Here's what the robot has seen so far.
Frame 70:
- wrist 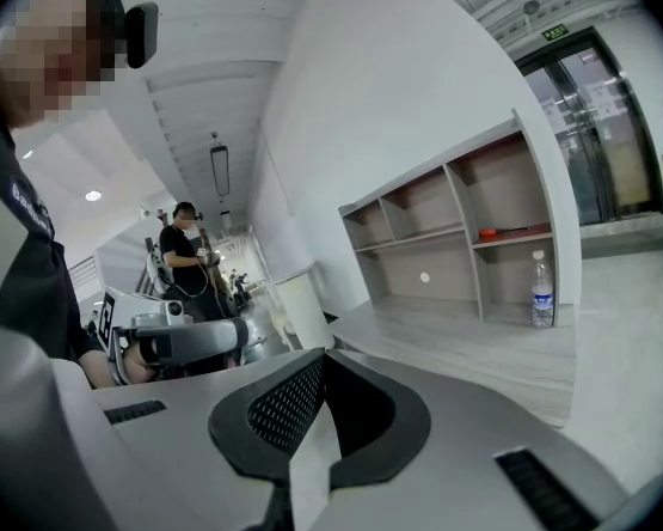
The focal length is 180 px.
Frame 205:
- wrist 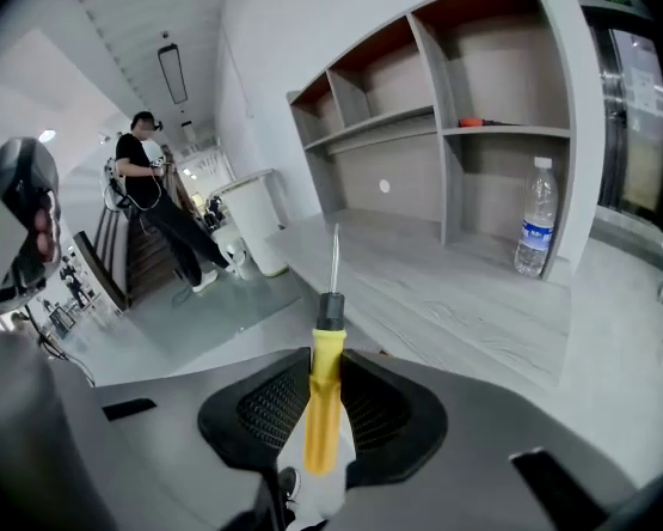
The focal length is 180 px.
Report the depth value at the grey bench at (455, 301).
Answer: Approx. 28.5 centimeters
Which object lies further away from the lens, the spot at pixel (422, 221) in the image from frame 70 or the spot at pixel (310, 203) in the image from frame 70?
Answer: The spot at pixel (310, 203) in the image from frame 70
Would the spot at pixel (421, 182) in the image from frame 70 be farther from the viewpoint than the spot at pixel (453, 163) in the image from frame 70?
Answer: Yep
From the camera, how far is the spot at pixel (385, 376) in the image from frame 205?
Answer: Approx. 7.4 centimeters
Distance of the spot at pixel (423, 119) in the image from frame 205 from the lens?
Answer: Approx. 37.3 centimeters
